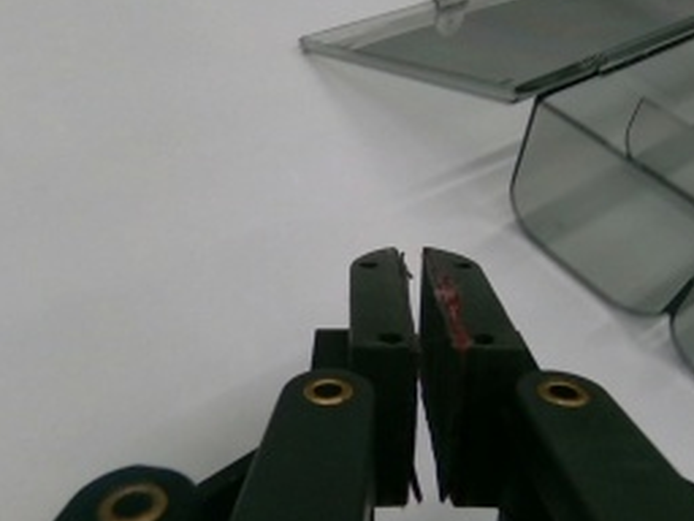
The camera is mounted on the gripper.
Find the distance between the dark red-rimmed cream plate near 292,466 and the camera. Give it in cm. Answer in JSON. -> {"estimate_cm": null}
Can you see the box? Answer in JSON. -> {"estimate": true}
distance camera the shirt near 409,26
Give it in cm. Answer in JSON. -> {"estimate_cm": null}
